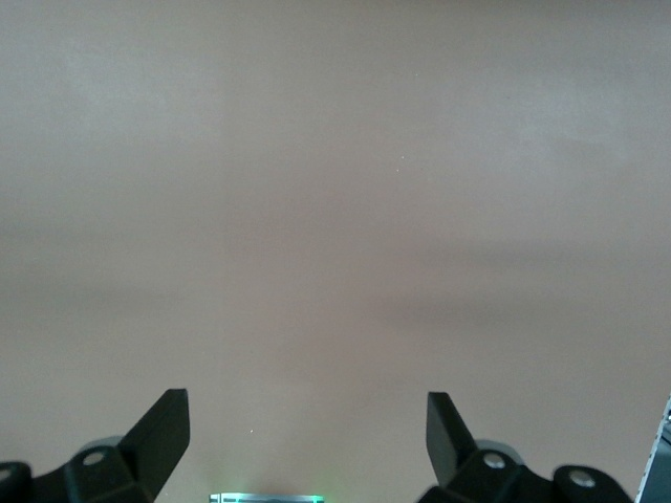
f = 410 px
Given 50 cm, is pixel (297,459) nearer the camera than that? True or false?

false

the depth at pixel (136,40) (centimetres)? No need to be exact.

51 cm

the camera and pixel (496,222) more than 100 cm apart? True or false?

false

Which has the larger distance to the camera, pixel (144,30) or pixel (652,476)?

pixel (652,476)

please estimate depth for pixel (590,463)
Use centimetres. No need to be exact.

72 cm

Can you estimate how far pixel (136,40) is from pixel (647,347) (centimetres)? No need to be exact.

89 cm

Between pixel (652,476) and pixel (590,463), what's the distance (centimetres)? No need to be exact.

13 cm

From where this photo was taken, how far away is pixel (647,347) (centimetres)? No need to be exact.

67 cm

